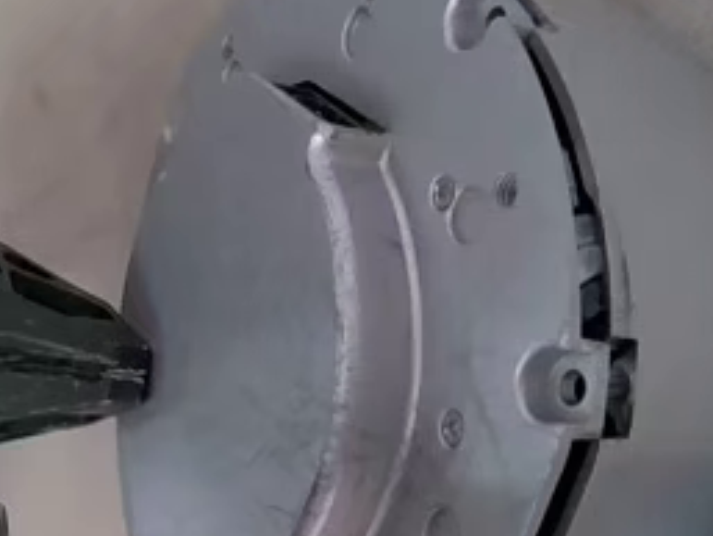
Prompt: Please compute the straight-line distance between pixel (x=614, y=279) and pixel (x=6, y=45). Measure in inches.
Response: around 9.2 inches

Prompt: Find the depth of pixel (x=392, y=165). Measure in inches.
Response: around 3.8 inches

Prompt: How far back from the lens is pixel (x=6, y=45) in inches?
Response: around 11.0 inches

Prompt: distance from camera to pixel (x=334, y=329) in inches?
Response: around 4.0 inches

Prompt: Is pixel (x=350, y=523) at less than 5 inches from the camera?
Response: yes

Prompt: What's the as-the-crow-flies distance from pixel (x=392, y=165) to pixel (x=495, y=437) in inches?
Response: around 1.0 inches

Prompt: what is distance of pixel (x=614, y=279) to the camera
Measure in inches.
Response: around 3.2 inches

Prompt: Range to pixel (x=495, y=437) in inches?
Response: around 3.4 inches

